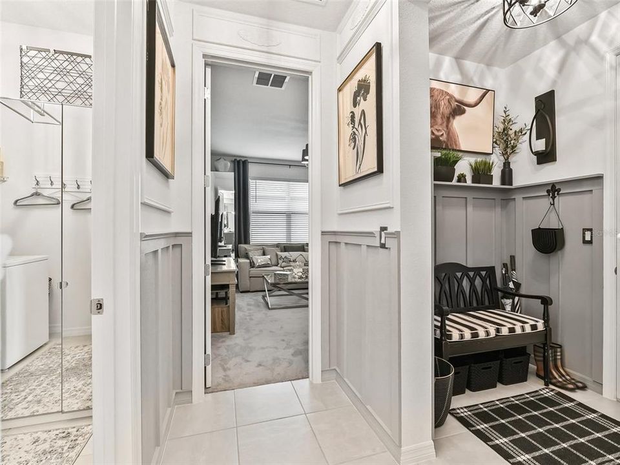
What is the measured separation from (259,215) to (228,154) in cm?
148

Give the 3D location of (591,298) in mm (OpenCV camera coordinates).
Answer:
(2042, 479, 2189)

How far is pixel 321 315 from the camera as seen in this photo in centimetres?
233

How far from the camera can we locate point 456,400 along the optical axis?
209cm

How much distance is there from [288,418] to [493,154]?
2763 mm

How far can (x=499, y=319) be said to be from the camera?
2.28m

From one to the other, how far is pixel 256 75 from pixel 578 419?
3816 mm

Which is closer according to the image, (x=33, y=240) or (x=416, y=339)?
(x=33, y=240)

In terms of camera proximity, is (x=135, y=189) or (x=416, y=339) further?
(x=416, y=339)

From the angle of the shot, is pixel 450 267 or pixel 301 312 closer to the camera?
pixel 450 267

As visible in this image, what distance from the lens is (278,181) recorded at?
7.02 meters

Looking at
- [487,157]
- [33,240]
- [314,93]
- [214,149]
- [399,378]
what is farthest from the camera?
[214,149]

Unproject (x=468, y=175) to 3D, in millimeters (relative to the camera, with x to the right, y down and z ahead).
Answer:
(1427, -514, 2721)

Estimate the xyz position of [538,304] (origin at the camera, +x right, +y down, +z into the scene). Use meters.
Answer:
(1.93, 0.61, 2.55)

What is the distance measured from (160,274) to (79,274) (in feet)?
1.63

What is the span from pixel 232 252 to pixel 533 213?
16.2 feet

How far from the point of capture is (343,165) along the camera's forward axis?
7.27ft

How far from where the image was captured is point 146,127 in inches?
50.4

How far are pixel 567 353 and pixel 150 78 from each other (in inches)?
130

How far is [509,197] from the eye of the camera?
275cm

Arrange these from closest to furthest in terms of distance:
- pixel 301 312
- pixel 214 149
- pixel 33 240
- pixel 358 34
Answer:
1. pixel 33 240
2. pixel 358 34
3. pixel 301 312
4. pixel 214 149

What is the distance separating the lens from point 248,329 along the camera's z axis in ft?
11.8

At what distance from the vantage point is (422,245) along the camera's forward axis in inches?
60.8
